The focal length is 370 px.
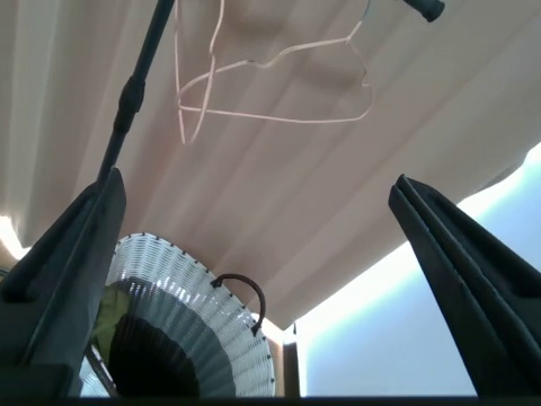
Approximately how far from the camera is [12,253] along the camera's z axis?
1002mm

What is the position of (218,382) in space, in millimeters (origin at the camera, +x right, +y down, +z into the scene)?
(-130, 440, 881)

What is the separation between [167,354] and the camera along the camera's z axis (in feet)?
3.234

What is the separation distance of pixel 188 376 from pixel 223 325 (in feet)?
0.717

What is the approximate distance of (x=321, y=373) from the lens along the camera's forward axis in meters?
1.168

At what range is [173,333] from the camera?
3.177 ft

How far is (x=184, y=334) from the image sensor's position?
954 mm

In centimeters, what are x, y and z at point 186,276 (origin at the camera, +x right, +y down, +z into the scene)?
(-21.4, 18.6, 90.7)

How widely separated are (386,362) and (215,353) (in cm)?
45.9

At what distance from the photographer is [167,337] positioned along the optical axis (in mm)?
978

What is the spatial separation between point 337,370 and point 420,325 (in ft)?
1.007

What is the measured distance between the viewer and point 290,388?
1236 millimetres

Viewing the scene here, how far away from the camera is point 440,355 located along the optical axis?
0.904 meters

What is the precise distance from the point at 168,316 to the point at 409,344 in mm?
631

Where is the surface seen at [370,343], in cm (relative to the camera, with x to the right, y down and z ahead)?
(27.9, 39.9, 106.9)

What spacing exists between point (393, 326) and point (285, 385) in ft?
1.552

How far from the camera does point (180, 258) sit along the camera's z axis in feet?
2.912
